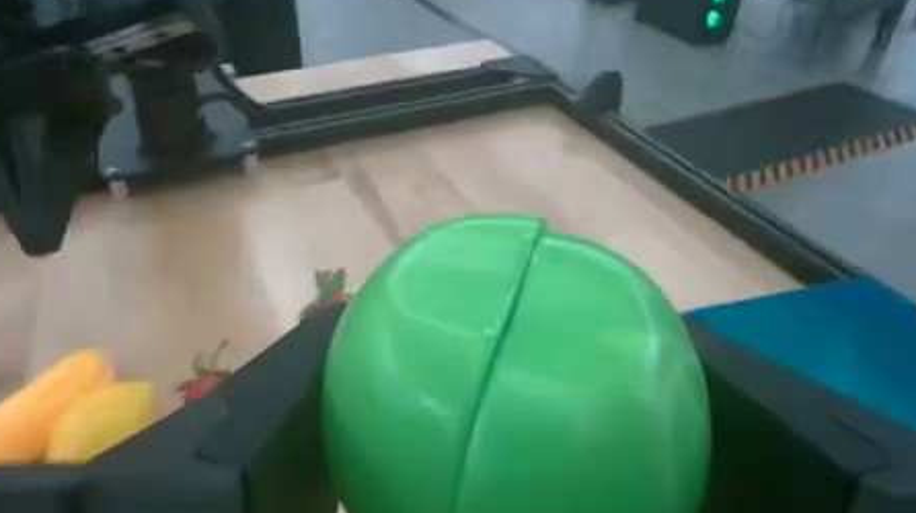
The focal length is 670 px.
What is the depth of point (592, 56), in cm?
319.5
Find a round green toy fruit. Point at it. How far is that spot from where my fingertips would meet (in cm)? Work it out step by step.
Where the fingertips would meet: at (493, 350), depth ≈ 10.9 cm
Round green toy fruit: at (516, 417), depth ≈ 6.8 cm
Forward = object depth - fingertip depth = 6.8 - 10.9 = -4.1 cm
Right of the fingertips ≈ -0.2 cm
Down from the fingertips ≈ 0.0 cm
Distance = √(forward² + right² + down²) = √((-4.1)² + (-0.2)² + 0.0²) = 4.1 cm
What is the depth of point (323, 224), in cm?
51.1
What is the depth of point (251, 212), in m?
0.524
